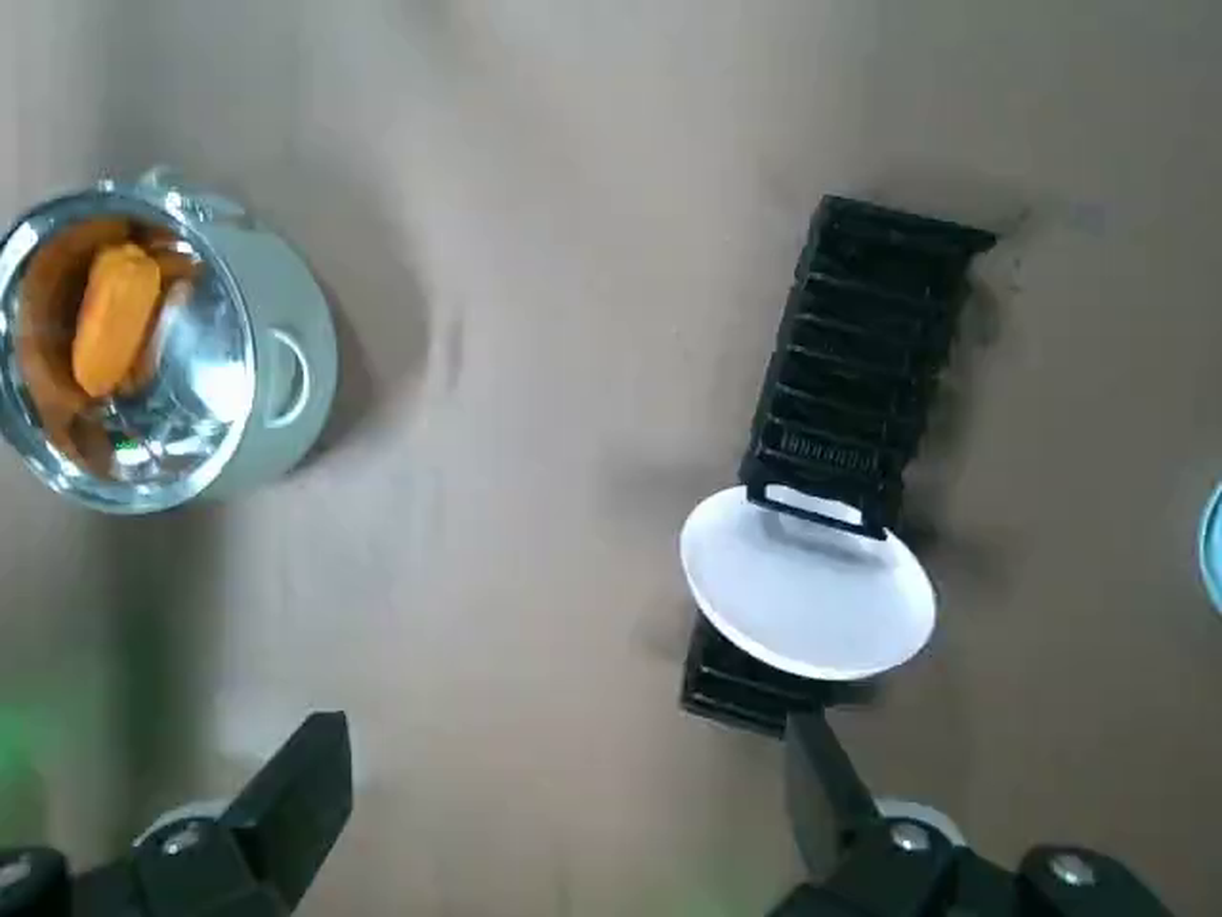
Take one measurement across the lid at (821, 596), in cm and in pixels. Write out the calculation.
Actual size: about 17.5 cm
Opposite edges: (683, 555), (933, 630)
Size in the image = sqrt((933 - 683)^2 + (630 - 555)^2) = 261 px
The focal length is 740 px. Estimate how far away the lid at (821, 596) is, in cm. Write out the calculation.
Distance = focal length * actual size / size in the image = 740 * 17.5 / 261 = 49.6 cm
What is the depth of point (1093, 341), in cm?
56.2
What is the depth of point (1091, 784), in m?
0.612
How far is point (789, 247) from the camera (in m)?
0.587
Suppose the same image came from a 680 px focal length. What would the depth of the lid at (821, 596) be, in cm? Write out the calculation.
Distance = focal length * actual size / size in the image = 680 * 17.5 / 261 = 45.6 cm
